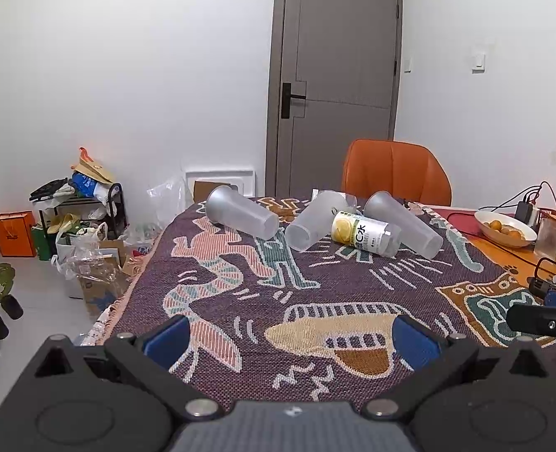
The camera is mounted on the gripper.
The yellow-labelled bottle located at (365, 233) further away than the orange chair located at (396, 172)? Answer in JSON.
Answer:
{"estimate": false}
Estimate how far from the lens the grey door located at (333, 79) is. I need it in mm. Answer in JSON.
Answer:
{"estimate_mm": 1846}
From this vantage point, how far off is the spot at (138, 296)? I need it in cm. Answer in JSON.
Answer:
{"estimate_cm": 42.5}
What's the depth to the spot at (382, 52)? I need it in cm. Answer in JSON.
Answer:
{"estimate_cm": 179.1}
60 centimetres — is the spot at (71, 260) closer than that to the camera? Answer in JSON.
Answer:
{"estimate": false}
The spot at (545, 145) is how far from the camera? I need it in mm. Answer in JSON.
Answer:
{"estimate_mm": 790}
